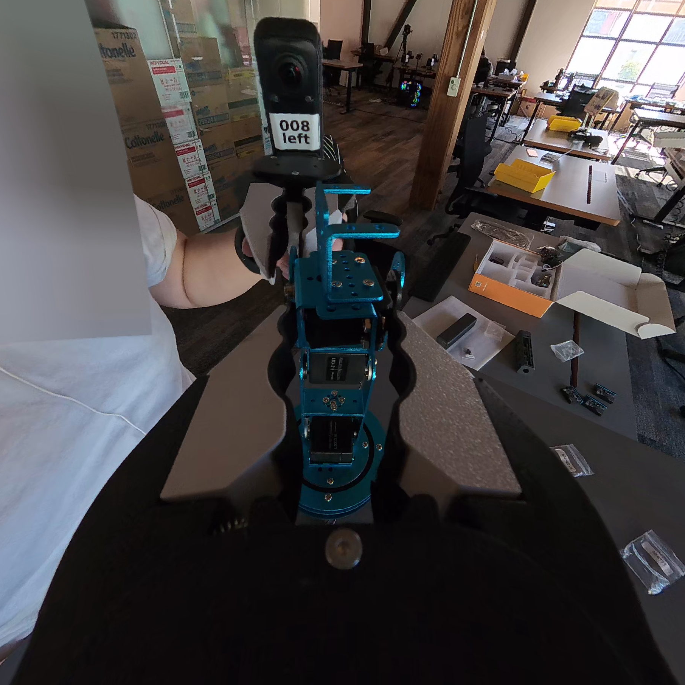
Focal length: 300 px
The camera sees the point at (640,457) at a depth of 0.408 m.
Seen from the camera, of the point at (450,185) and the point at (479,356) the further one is the point at (450,185).
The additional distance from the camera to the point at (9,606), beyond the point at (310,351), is 0.100 m.
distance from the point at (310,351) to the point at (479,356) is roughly 0.958 m
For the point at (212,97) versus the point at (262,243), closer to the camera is the point at (262,243).
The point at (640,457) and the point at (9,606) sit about 0.678 m from each other.
